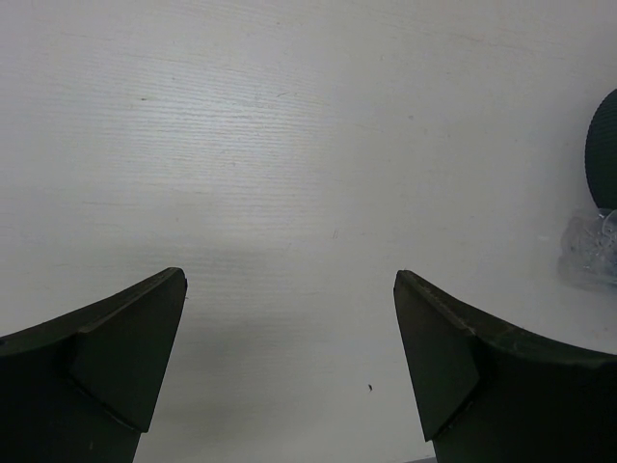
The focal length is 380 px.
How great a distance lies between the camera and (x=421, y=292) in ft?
0.38

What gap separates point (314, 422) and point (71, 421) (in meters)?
0.26

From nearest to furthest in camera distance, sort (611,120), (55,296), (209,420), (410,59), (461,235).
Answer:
(55,296)
(209,420)
(410,59)
(461,235)
(611,120)

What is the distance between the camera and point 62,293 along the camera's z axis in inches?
9.87

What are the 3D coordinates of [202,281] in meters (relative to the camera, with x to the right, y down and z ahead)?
(-0.072, 0.034, 0.277)

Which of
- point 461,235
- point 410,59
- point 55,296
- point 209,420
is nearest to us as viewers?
point 55,296

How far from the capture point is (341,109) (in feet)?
1.00

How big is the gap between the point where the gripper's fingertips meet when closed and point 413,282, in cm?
4.9

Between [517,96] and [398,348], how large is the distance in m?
0.26

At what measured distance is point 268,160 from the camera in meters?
0.29

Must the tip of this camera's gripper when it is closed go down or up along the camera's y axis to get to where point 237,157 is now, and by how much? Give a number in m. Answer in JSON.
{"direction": "up", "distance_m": 0.074}

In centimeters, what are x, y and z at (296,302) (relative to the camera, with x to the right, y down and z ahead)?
(-0.4, 5.3, 29.9)

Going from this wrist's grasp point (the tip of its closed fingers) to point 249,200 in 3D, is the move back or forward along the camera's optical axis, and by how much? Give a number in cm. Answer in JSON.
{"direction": "forward", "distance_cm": 13.6}

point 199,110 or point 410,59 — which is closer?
point 199,110

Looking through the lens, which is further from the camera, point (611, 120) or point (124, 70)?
point (611, 120)

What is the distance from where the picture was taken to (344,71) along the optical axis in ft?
1.00

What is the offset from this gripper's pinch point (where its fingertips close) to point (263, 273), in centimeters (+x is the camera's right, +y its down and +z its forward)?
(-2.3, 1.3, 14.1)

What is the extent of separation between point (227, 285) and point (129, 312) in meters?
0.18

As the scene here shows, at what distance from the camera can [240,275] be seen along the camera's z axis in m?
0.28

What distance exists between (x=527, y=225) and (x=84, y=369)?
391mm

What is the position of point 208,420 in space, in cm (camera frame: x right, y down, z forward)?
(-6.9, 13.8, 28.2)

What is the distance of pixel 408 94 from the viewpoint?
12.66 inches

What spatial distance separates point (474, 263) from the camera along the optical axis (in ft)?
1.14

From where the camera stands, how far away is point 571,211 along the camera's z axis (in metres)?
0.38

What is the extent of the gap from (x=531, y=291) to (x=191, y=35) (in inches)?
14.89

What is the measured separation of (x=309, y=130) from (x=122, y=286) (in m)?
0.18

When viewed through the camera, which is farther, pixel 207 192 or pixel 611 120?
pixel 611 120
